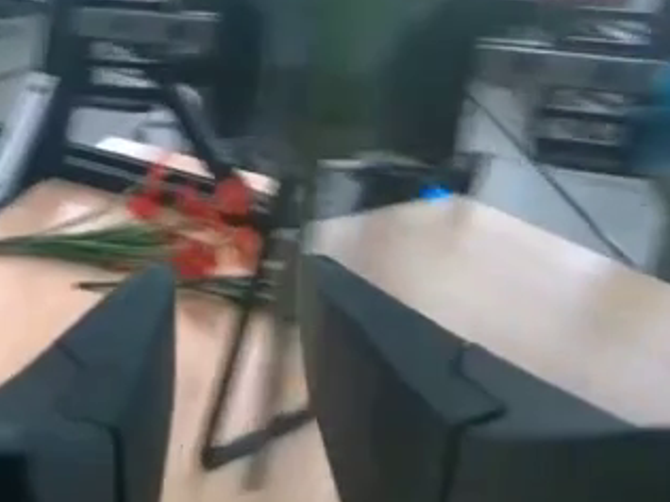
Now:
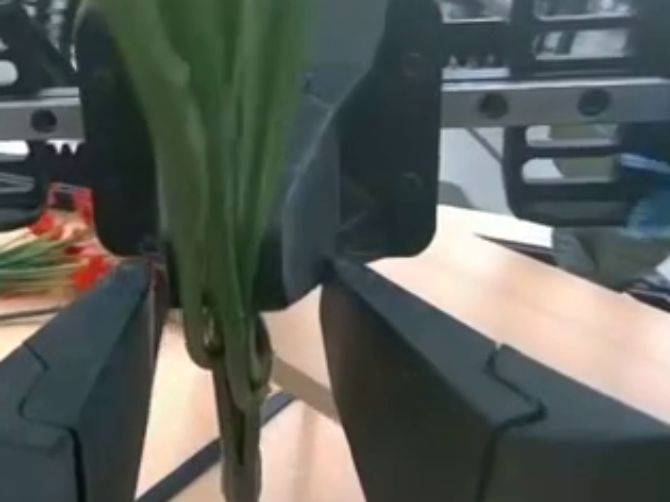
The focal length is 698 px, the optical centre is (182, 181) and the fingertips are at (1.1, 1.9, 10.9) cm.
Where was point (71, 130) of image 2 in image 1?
[199, 38]
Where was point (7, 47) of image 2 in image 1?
out of view
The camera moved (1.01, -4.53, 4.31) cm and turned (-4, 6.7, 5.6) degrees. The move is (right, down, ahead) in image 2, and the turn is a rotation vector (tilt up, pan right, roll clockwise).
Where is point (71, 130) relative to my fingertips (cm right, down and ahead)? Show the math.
In image 1: (199, 38)
Lens distortion: small
With the camera's turn undone = (199, 38) rotated by (4, -6.7, -5.6) degrees = (100, -11)
Parallax in y = -11 - 130 = -141 px
Pixels from centre = -11 - 181 = -192 px
Depth = (focal length * move down - pixels from centre * move ahead) / parallax = (698 * (-4.53) - (-192) * 4.31) / (-141) = (-3161.94 - (-827.52)) / (-141) = -2334.42 / (-141) = 16.6 cm
Right of the camera = (x - centre x) * depth / focal length = (71 - 182) * 16.6 / 698 = -2.6 cm
Down from the camera = (y - centre y) * depth / focal length = (130 - 181) * 16.6 / 698 = -1.2 cm
Offset = (right, down, depth) - fingertips = (-2.6, -1.2, 16.6) - (1.1, 1.9, 10.9) = (-3.7, -3.1, 5.7) cm
Is that point where the fingertips would close? no
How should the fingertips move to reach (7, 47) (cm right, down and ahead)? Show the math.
In image 1: out of view, so can't triangulate
Depth ~ 16.9 cm
Right of the camera = (x - centre x) * depth / focal length = (7 - 182) * 16.9 / 698 = -4.2 cm
Down from the camera = (y - centre y) * depth / focal length = (47 - 181) * 16.9 / 698 = -3.2 cm
Offset = (right, down, depth) - fingertips = (-4.2, -3.2, 16.9) - (1.1, 1.9, 10.9) = (-5.3, -5.1, 6.0) cm
Is that point where the fingertips would close? no
